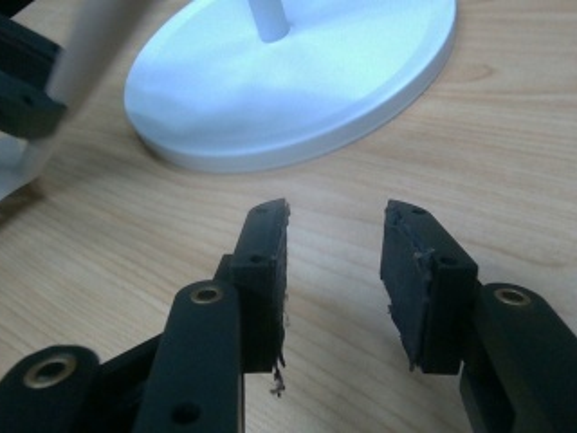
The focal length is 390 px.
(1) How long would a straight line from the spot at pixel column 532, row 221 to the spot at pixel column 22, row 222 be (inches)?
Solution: 10.1 in
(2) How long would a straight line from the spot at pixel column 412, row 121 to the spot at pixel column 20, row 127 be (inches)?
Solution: 6.4 in
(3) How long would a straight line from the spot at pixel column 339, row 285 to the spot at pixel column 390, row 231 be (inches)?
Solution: 2.2 in
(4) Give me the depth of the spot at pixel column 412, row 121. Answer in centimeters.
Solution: 18.3 cm
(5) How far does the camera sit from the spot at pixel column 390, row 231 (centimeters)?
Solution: 9.7 cm
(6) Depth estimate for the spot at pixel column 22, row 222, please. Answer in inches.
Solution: 9.0 in
